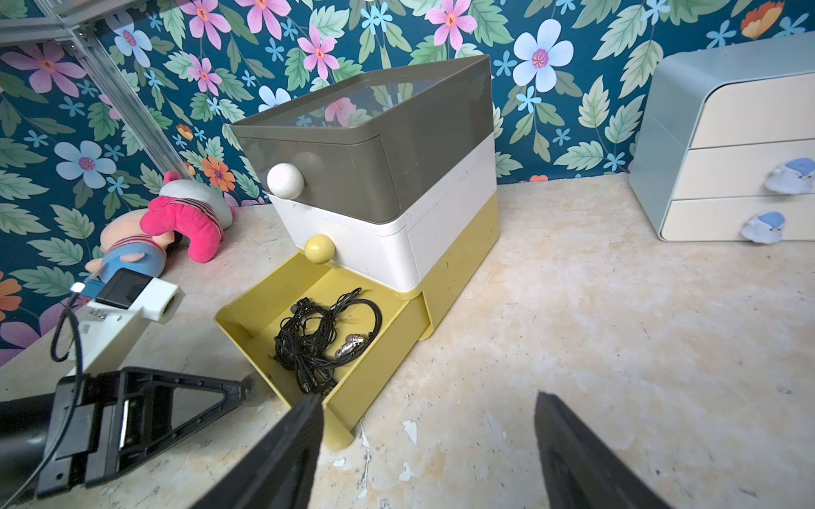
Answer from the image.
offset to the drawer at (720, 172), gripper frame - right: 0.301 m, then up: 0.023 m, then forward: 0.231 m
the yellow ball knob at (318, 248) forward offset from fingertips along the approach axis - 0.186 m
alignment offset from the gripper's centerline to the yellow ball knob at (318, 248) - left: 0.102 m, then down: 0.037 m
